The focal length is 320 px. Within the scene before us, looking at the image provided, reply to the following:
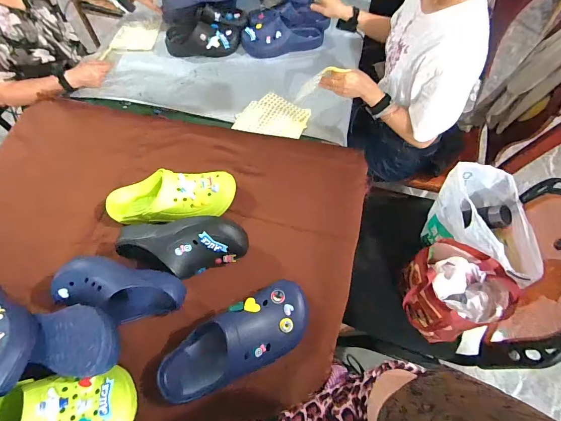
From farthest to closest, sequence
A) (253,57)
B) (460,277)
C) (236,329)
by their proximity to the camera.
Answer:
(253,57) > (460,277) > (236,329)

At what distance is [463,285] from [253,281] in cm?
47.3

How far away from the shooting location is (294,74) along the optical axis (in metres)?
1.159

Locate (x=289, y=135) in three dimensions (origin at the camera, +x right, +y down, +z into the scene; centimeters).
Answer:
(2.8, -23.6, 101.5)

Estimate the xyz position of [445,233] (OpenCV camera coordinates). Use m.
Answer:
(0.473, 0.067, 0.930)

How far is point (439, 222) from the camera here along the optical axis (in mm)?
945

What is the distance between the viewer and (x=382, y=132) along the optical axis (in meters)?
1.081

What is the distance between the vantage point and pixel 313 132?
101.4cm

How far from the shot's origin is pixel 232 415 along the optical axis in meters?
0.601

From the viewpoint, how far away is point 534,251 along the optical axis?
76.0 centimetres

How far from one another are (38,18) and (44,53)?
10.8cm

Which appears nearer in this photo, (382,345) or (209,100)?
(382,345)

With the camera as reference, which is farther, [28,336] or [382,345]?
[382,345]

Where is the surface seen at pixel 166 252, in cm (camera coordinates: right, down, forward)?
(-22.1, 8.1, 62.7)

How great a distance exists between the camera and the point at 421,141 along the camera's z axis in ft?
2.784

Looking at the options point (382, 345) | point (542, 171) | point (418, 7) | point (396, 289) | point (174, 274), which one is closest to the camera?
point (174, 274)

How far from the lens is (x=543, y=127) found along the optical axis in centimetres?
98.6

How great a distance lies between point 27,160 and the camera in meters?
0.842

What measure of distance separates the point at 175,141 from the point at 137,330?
507mm

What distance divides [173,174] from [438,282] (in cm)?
64.8

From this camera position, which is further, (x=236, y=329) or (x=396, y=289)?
(x=396, y=289)

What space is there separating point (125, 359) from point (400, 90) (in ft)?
3.035

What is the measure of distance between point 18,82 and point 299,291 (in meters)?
1.202
